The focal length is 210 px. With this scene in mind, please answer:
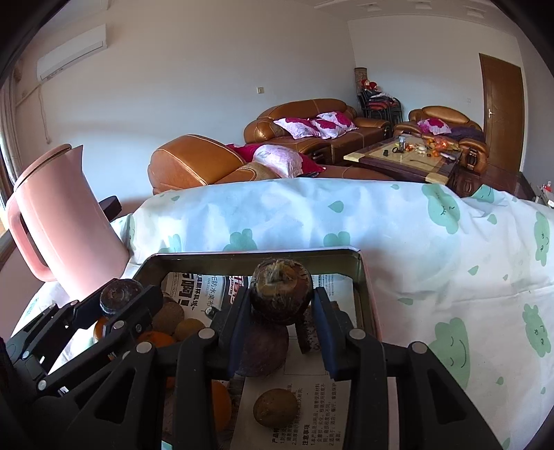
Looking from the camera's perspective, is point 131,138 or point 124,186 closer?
point 131,138

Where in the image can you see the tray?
[360, 294]

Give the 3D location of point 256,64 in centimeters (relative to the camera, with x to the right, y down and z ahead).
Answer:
(-30.0, -223.2, 203.8)

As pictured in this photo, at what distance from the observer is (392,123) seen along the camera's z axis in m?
2.940

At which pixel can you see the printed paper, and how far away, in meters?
(312, 415), 0.099 meters

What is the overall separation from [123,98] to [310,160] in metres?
1.945

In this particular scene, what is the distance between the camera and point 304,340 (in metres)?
0.121

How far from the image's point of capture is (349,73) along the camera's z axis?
9.945 ft

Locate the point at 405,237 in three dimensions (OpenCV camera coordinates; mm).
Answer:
(112, 0, 166)

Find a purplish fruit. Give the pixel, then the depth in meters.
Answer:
[263,350], 0.109 meters

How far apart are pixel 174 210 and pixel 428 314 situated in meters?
0.296

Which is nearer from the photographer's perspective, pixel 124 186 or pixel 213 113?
pixel 124 186

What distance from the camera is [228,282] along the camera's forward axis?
7.71 inches

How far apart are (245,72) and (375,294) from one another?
2.841m

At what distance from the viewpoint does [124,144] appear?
1.541m

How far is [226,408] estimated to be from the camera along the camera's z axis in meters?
0.095

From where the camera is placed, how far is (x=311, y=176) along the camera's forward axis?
1.320 metres

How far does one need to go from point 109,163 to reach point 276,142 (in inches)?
68.70

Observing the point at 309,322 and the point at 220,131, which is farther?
the point at 220,131

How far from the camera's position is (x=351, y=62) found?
2.971 metres
